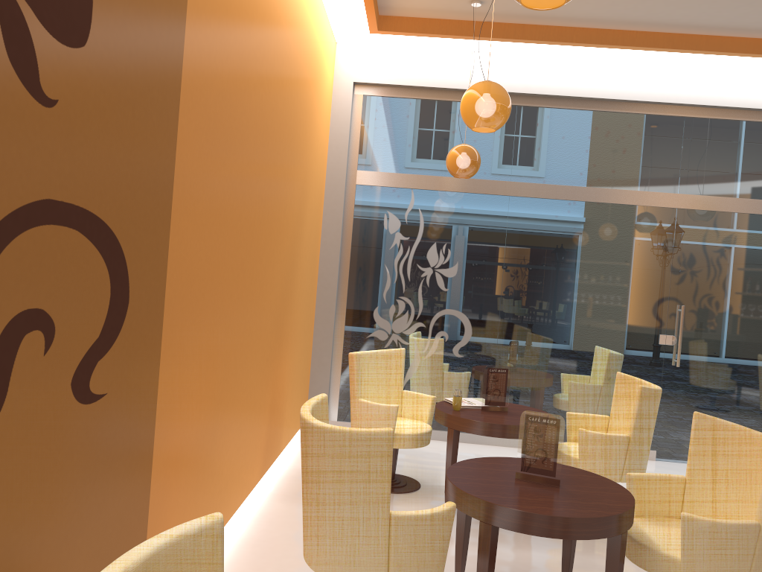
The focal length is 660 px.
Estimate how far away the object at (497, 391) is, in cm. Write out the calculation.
Opposite edges: (496, 367), (494, 411)
Physical span ~ 31.9 cm
Apparent span = sqrt((496 - 494)**2 + (411 - 367)**2) = 44 px
Distance from the camera = focal length * physical span / apparent span = 660 * 31.9 / 44 = 478.5 cm
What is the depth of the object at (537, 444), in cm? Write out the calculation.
Opposite edges: (543, 412), (537, 482)
Physical span ~ 33.3 cm
Apparent span = sqrt((543 - 537)**2 + (482 - 412)**2) = 70 px
Distance from the camera = focal length * physical span / apparent span = 660 * 33.3 / 70 = 314.0 cm
